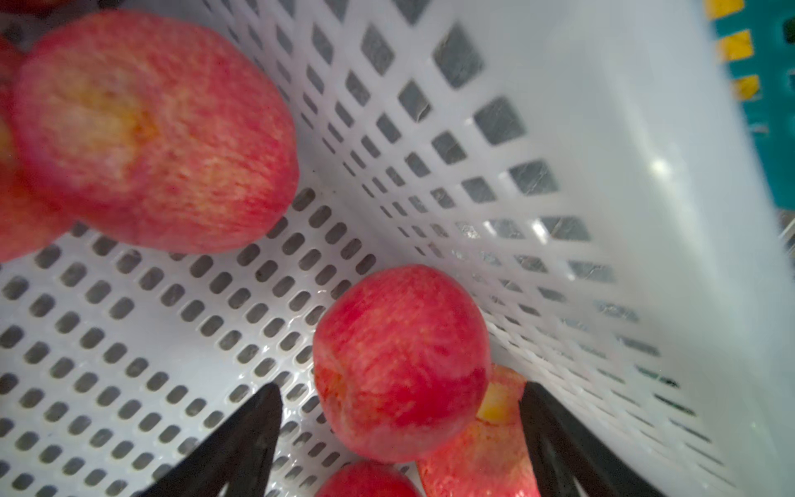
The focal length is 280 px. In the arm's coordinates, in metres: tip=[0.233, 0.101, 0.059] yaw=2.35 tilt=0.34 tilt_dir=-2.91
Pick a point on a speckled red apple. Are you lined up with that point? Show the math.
Speckled red apple: at (478, 464)
Going straight down, the gripper lands at: (397, 399)
Error right in the image: about 0.028 m
Error up in the image: about -0.025 m
Image right, in the arm's axes = (cos(yaw), sin(yaw)) = (cos(2.35), sin(2.35)) = (-0.703, 0.711)
Image up, in the arm's axes = (-sin(yaw), cos(yaw)) = (-0.711, -0.703)
Move = error right * image right + error up * image up = 0.028 * (-0.703, 0.711) + (-0.025) * (-0.711, -0.703) = (-0.002, 0.037) m
New position = tip + move = (0.233, 0.101) + (-0.002, 0.037) = (0.231, 0.138) m
Length of the move = sqrt((-0.002)^2 + 0.037^2) = 0.037 m
Lined up (within 0.02 m)? 0.037 >= 0.02, so no
